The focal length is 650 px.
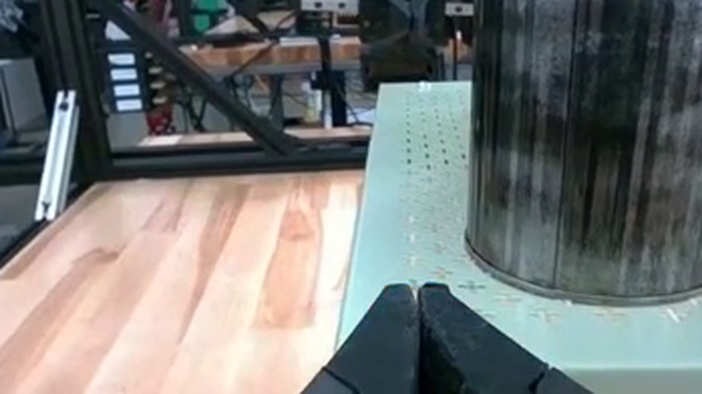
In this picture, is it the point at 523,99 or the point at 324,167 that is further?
the point at 324,167

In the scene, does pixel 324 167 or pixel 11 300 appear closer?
pixel 11 300

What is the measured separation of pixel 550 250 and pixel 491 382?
100mm

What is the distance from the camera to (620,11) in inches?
5.53

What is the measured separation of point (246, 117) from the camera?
74.0 cm

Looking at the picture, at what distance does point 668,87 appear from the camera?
145 millimetres

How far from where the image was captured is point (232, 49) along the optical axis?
1.732 m

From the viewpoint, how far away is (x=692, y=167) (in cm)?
15.2

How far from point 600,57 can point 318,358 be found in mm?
306

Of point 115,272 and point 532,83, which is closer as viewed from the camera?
point 532,83

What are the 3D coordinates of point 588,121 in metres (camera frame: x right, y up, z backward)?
(0.055, 0.017, -0.151)

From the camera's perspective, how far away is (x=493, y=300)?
17.1 centimetres

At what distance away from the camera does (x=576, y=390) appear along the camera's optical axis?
7.0 cm

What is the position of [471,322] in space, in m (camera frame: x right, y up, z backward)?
(0.017, -0.017, -0.090)

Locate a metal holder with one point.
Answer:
[622,105]

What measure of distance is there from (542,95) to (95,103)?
670 millimetres

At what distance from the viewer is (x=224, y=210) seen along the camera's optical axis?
2.144ft
